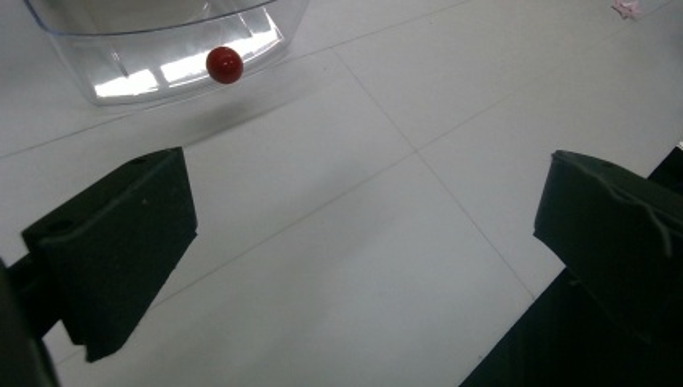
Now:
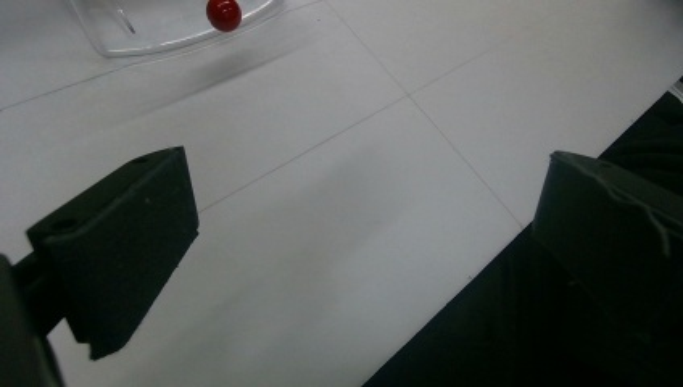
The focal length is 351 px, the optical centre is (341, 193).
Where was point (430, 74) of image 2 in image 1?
[437, 127]
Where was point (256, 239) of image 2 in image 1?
[248, 313]
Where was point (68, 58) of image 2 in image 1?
[54, 105]
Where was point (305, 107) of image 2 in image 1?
[306, 161]
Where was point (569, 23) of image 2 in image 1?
[576, 74]
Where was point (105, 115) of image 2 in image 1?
[90, 169]
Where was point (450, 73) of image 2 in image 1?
[457, 126]
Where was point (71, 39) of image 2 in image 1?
[60, 84]
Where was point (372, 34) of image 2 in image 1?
[378, 83]
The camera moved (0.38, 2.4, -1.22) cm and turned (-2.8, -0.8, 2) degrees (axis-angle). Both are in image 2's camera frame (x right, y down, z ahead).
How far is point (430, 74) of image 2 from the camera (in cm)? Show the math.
In image 1: (437, 127)
Lens distortion: small
With the camera's turn undone = (437, 127) rotated by (2.8, 0.8, -2) degrees = (441, 105)
Parallax in y = 105 - 74 = 31 px
Pixels from centre = 105 - 193 = -88 px
Depth = (focal length * move down - pixels from centre * move ahead) / parallax = (351 * 2.4 - (-88) * (-1.22)) / 31 = (842.4 - 107.36) / 31 = 735.04 / 31 = 23.7 cm
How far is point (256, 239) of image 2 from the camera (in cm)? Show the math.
In image 1: (248, 313)
Lens distortion: small
With the camera's turn undone = (248, 313) rotated by (2.8, 0.8, -2) degrees = (258, 297)
Parallax in y = 297 - 239 = 58 px
Pixels from centre = 297 - 193 = 104 px
Depth = (focal length * move down - pixels from centre * move ahead) / parallax = (351 * 2.4 - 104 * (-1.22)) / 58 = (842.4 - (-126.88)) / 58 = 969.28 / 58 = 16.7 cm
